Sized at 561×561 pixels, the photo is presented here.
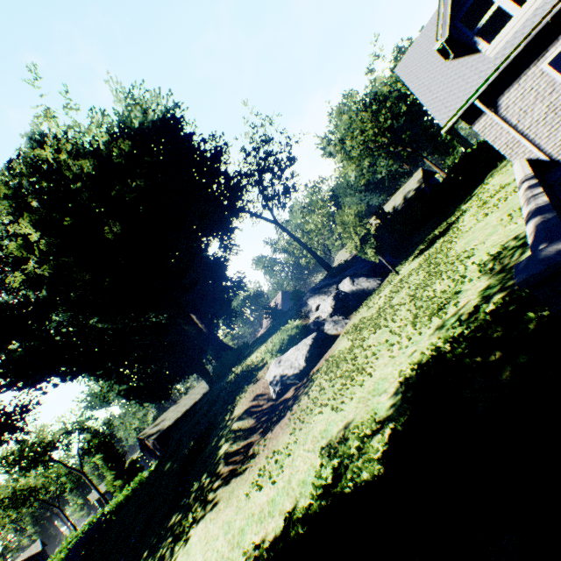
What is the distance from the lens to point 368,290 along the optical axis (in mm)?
18203

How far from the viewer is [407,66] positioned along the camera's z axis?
13578mm

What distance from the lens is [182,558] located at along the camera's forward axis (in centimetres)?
669

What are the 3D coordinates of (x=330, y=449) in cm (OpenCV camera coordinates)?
(92, 309, 514)

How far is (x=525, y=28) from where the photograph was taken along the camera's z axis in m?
8.25

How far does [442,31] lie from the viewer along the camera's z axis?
9086mm

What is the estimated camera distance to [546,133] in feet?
29.1

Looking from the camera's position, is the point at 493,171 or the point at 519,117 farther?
the point at 493,171

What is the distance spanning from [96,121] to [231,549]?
23.4 meters

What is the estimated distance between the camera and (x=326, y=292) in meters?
19.1

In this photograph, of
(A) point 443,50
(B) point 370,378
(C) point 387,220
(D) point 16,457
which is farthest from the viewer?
(D) point 16,457

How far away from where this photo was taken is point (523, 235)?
20.6ft

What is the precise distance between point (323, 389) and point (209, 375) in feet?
133

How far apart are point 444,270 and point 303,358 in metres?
7.05

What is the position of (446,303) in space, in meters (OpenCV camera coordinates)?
(3.90, 0.55, 6.58)

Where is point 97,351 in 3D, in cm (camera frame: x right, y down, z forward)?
(-1588, 613, 2438)

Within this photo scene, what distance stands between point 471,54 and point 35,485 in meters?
101

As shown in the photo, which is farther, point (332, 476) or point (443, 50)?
point (443, 50)

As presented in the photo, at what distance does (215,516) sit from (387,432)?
5.59 meters

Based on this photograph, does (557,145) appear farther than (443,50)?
No

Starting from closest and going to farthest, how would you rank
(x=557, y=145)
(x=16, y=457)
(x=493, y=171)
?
1. (x=557, y=145)
2. (x=493, y=171)
3. (x=16, y=457)

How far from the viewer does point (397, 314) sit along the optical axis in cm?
922

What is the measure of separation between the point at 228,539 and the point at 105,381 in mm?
43015
